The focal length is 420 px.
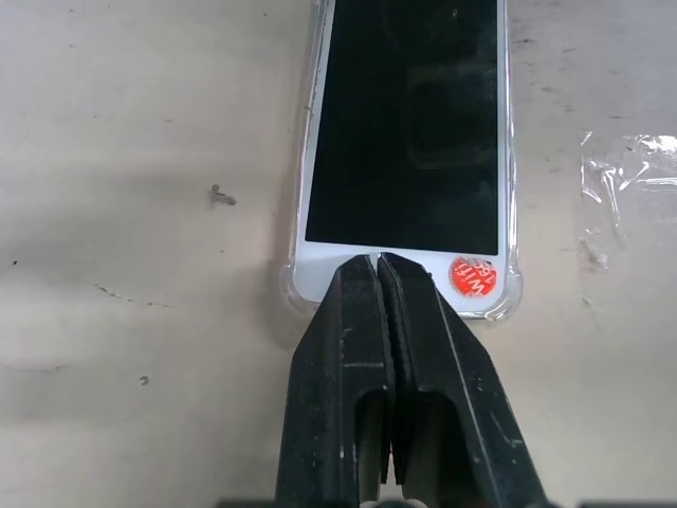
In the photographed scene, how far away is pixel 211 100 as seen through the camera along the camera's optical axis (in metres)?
0.12

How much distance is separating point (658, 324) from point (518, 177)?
0.188 ft

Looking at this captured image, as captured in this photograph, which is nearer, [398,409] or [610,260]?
[398,409]

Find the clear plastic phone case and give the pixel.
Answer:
(293,288)

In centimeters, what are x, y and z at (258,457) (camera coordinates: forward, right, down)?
(10.0, -1.9, 4.9)

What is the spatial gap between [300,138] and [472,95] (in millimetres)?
53

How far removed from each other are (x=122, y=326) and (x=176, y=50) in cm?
8.5

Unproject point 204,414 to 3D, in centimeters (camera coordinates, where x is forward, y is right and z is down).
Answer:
(10.2, -3.3, 3.9)

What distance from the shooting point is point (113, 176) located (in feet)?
0.38

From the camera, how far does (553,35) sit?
0.14 metres

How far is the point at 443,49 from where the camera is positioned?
129 millimetres

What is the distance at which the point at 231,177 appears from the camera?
0.387 ft

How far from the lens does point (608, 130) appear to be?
0.13 metres

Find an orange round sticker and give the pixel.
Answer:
(474, 277)

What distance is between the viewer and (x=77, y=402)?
0.330 feet

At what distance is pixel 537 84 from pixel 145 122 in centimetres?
12.4

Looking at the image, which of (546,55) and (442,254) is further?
(546,55)

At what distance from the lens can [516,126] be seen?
130mm

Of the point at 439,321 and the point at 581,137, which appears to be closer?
the point at 439,321
